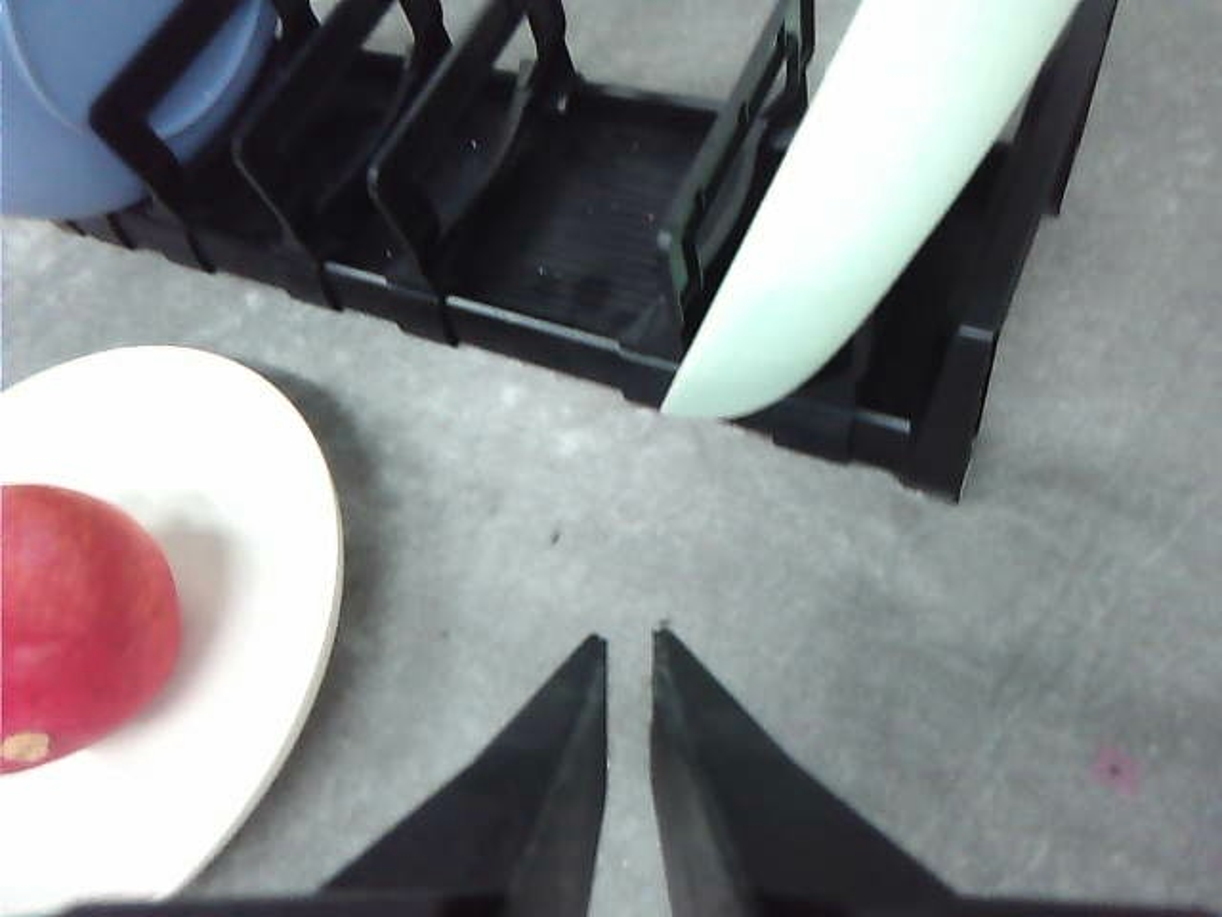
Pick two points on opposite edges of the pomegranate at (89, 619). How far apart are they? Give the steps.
Physical size: about 6.9 cm
Opposite edges: (89, 497), (89, 744)
Size in pixels = 744 - 497 = 247 px
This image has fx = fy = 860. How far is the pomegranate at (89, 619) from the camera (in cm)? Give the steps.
Distance from the camera = focal length * physical size / size in pixels = 860 * 6.9 / 247 = 24.0 cm
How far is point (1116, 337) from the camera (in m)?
0.261
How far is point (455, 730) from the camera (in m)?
0.249
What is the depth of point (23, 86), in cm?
27.2
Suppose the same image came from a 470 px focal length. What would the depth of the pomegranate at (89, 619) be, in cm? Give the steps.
Distance from the camera = focal length * physical size / size in pixels = 470 * 6.9 / 247 = 13.1 cm
